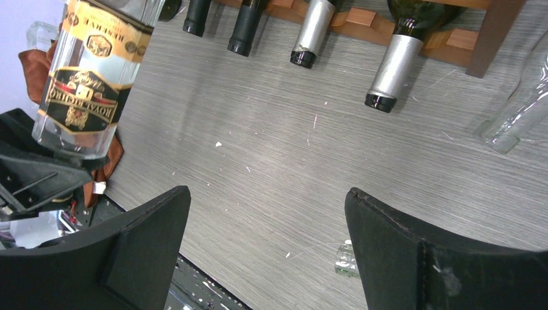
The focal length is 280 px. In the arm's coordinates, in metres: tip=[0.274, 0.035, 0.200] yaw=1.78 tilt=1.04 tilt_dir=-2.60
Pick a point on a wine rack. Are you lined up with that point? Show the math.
Wine rack: pixel (494, 33)
Where the gripper would land if lowered straight down: (349, 185)
Error right in the image: about 0.118 m
Error up in the image: about 0.099 m
Image right, in the arm's axes = (cos(yaw), sin(yaw)) = (cos(1.78), sin(1.78)) = (-0.208, 0.978)
Image up, in the arm's axes = (-sin(yaw), cos(yaw)) = (-0.978, -0.208)
Move = error right * image right + error up * image up = 0.118 * (-0.208, 0.978) + 0.099 * (-0.978, -0.208) = (-0.121, 0.095) m
Goal = tip + move = (0.274, 0.035) + (-0.121, 0.095) = (0.153, 0.130) m
Length of the move = sqrt((-0.121)^2 + 0.095^2) = 0.154 m
Lined up (within 0.02 m)? 0.154 >= 0.02, so no
